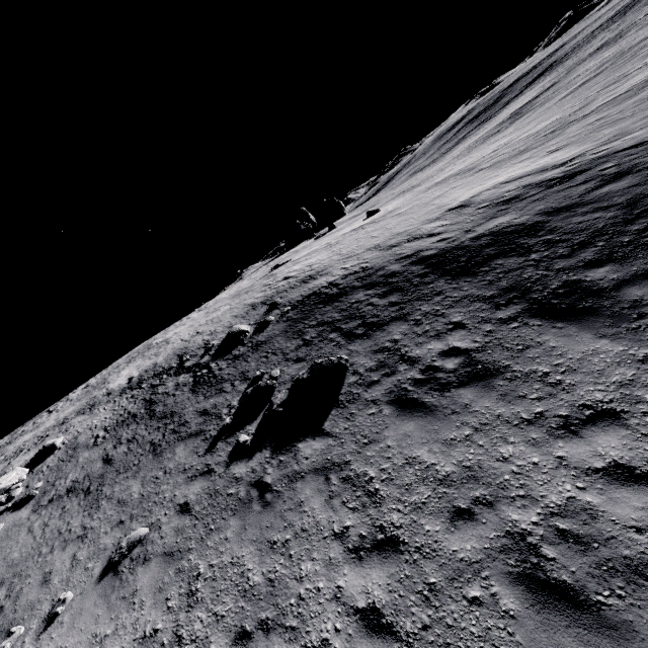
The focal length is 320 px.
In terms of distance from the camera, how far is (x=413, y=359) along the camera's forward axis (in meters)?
8.98

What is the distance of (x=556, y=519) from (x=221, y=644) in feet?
18.8

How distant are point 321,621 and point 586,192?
14271 mm

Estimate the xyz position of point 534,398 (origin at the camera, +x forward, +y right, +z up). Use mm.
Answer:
(6242, 4048, -1434)

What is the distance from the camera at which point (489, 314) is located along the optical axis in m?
8.92

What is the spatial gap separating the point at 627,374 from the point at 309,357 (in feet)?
28.6

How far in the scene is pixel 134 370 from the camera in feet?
76.5

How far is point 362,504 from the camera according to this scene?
20.7 feet

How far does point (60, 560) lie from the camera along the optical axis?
9.06 metres

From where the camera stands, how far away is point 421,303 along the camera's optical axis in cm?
1126

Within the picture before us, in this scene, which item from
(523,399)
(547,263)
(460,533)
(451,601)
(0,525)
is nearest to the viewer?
(451,601)

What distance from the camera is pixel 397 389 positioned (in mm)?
8391

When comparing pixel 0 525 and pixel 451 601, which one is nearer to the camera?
pixel 451 601

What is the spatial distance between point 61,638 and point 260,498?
16.3ft

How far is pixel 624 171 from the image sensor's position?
10.9 meters

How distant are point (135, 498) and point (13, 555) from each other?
439 centimetres

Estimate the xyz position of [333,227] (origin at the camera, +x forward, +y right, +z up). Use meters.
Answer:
(60.00, 1.78, 17.91)

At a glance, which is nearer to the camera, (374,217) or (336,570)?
(336,570)

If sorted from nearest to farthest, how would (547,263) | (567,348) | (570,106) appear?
(567,348) → (547,263) → (570,106)

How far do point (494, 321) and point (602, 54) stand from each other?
161 feet

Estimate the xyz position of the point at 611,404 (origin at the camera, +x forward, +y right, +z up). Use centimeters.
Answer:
(541, 479, -134)

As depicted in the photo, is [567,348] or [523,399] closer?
[523,399]

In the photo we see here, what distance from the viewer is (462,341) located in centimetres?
856
